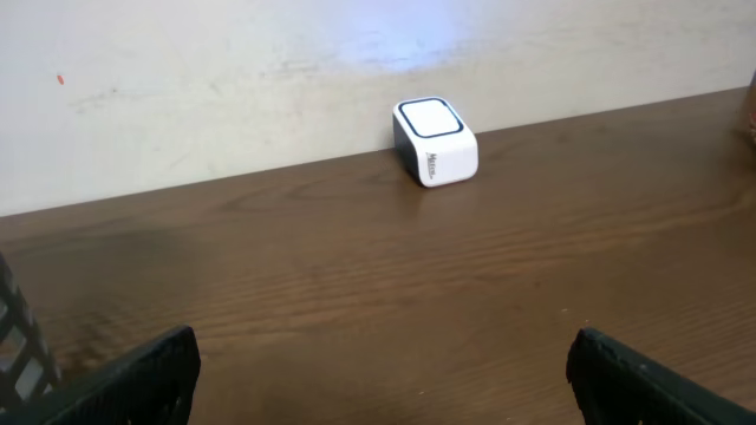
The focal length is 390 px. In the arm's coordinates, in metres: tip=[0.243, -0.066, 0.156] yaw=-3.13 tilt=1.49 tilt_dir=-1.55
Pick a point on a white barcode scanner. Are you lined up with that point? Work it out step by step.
White barcode scanner: at (434, 139)
Where the gripper would land, going straight down: below the image
Error right in the image ≈ 0.063 m
Error up in the image ≈ 0.411 m
Image right, in the arm's axes = (cos(yaw), sin(yaw)) = (cos(-3.13), sin(-3.13)) = (-1.000, -0.012)
Image up, in the arm's axes = (-sin(yaw), cos(yaw)) = (0.012, -1.000)
Move = error right × image right + error up × image up = 0.063 × (-1.000, -0.012) + 0.411 × (0.012, -1.000) = (-0.058, -0.412) m
Target = tip + move = (0.243, -0.066) + (-0.058, -0.412) = (0.185, -0.478) m
Distance to move = √((-0.058)² + (-0.412)²) = 0.416 m
Lined up (within 0.02 m)? 0.416 ≥ 0.02, so no
